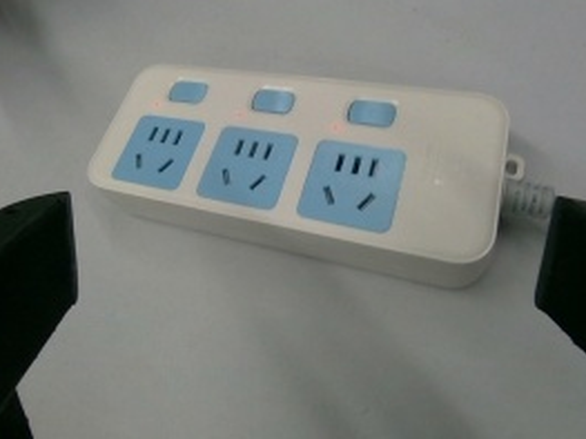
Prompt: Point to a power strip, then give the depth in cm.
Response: <306, 172>, 18.5 cm

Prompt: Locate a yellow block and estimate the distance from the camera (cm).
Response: The camera can't see the yellow block from here.

